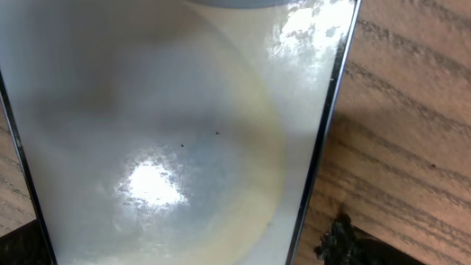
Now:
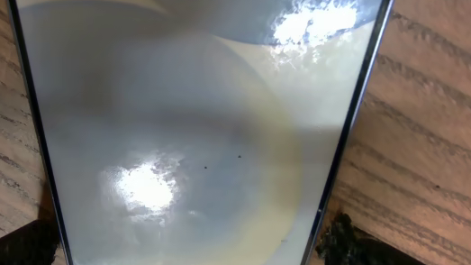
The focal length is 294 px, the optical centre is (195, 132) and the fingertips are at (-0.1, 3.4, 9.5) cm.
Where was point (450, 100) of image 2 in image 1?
[443, 70]
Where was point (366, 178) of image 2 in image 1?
[357, 157]
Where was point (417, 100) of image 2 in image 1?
[407, 71]
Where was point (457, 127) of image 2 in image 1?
[452, 100]
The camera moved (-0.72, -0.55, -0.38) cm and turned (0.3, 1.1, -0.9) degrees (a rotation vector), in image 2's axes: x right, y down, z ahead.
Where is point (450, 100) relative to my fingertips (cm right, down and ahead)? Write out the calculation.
Match in image 1: (443, 70)
Lens distortion: small
Without the rotation = (443, 70) rotated by (-0.3, -1.1, 0.9) degrees = (434, 76)
Shift in y = 76 - 100 = -24 px
Pixels from centre = 76 - 132 = -56 px
Depth = (focal length * move down - pixels from centre * move ahead) / shift = (294 * (-0.55) - (-56) * (-0.38)) / (-24) = (-161.7 - 21.28) / (-24) = -182.98 / (-24) = 7.6 cm
Right of the camera = (x - centre x) * depth / focal length = (450 - 195) * 7.6 / 294 = 6.6 cm
Down from the camera = (y - centre y) * depth / focal length = (100 - 132) * 7.6 / 294 = -0.8 cm
From the fingertips = (right, down, depth) - fingertips = (6.6, -0.8, 7.6) - (-0.1, 3.4, 9.5) = (6.7, -4.2, -1.9) cm
Is that point where the fingertips would close? no
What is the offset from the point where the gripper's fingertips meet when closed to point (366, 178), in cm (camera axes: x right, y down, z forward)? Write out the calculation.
Match in image 1: (357, 157)
Lens distortion: small
Without the rotation = (357, 157) rotated by (-0.3, -1.1, 0.9) degrees = (349, 161)
Shift in x = 349 - 366 = -17 px
Pixels from centre = 349 - 195 = 154 px
Depth = (focal length * move right - pixels from centre * move ahead) / shift = (294 * (-0.72) - 154 * (-0.38)) / (-17) = (-211.68 - (-58.52)) / (-17) = -153.16 / (-17) = 9.0 cm
Right of the camera = (x - centre x) * depth / focal length = (366 - 195) * 9.0 / 294 = 5.2 cm
Down from the camera = (y - centre y) * depth / focal length = (178 - 132) * 9.0 / 294 = 1.4 cm
From the fingertips = (right, down, depth) - fingertips = (5.2, 1.4, 9.0) - (-0.1, 3.4, 9.5) = (5.3, -2.0, -0.5) cm
Is that point where the fingertips would close? no
